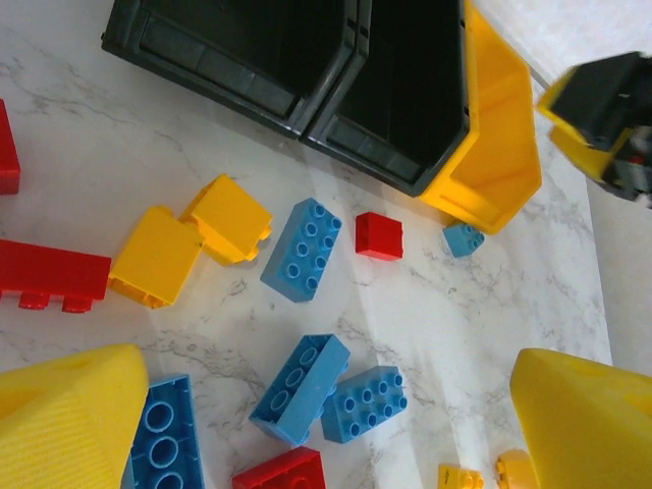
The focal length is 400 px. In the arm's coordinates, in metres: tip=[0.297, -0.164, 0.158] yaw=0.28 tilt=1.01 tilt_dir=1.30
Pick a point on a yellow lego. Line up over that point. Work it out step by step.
Yellow lego: pixel (231, 221)
Going straight down, the gripper lands at: (145, 360)
Gap right in the image ≈ 0.026 m
Gap up in the image ≈ 0.074 m
Image right, in the arm's axes = (cos(yaw), sin(yaw)) = (cos(0.28), sin(0.28)) = (0.961, 0.276)
Image up, in the arm's axes = (-sin(yaw), cos(yaw)) = (-0.276, 0.961)
Move = gap right * image right + gap up * image up = 0.026 * (0.961, 0.276) + 0.074 * (-0.276, 0.961) = (0.005, 0.078) m
Goal = tip + move = (0.297, -0.164) + (0.005, 0.078) = (0.302, -0.086) m
Distance to move = sqrt(0.005^2 + 0.078^2) = 0.078 m
Already lined up (within 0.02 m)? 0.078 >= 0.02, so no
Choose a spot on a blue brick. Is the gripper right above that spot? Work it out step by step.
Blue brick: pixel (292, 272)
Going straight down, the gripper lands at: (145, 360)
Gap right in the image ≈ 0.075 m
Gap up in the image ≈ 0.054 m
Image right, in the arm's axes = (cos(yaw), sin(yaw)) = (cos(0.28), sin(0.28)) = (0.961, 0.276)
Image up, in the arm's axes = (-sin(yaw), cos(yaw)) = (-0.276, 0.961)
Move = gap right * image right + gap up * image up = 0.075 * (0.961, 0.276) + 0.054 * (-0.276, 0.961) = (0.057, 0.073) m
Goal = tip + move = (0.297, -0.164) + (0.057, 0.073) = (0.354, -0.091) m
Distance to move = sqrt(0.057^2 + 0.073^2) = 0.093 m
Lined up (within 0.02 m)? 0.093 >= 0.02, so no
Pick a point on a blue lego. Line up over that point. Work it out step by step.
Blue lego: pixel (370, 397)
Going straight down, the gripper lands at: (145, 360)
Gap right in the image ≈ 0.140 m
Gap up in the image ≈ -0.021 m
Image right, in the arm's axes = (cos(yaw), sin(yaw)) = (cos(0.28), sin(0.28)) = (0.961, 0.276)
Image up, in the arm's axes = (-sin(yaw), cos(yaw)) = (-0.276, 0.961)
Move = gap right * image right + gap up * image up = 0.140 * (0.961, 0.276) + (-0.021) * (-0.276, 0.961) = (0.140, 0.018) m
Goal = tip + move = (0.297, -0.164) + (0.140, 0.018) = (0.437, -0.146) m
Distance to move = sqrt(0.140^2 + 0.018^2) = 0.141 m
Already lined up (within 0.02 m)? 0.141 >= 0.02, so no
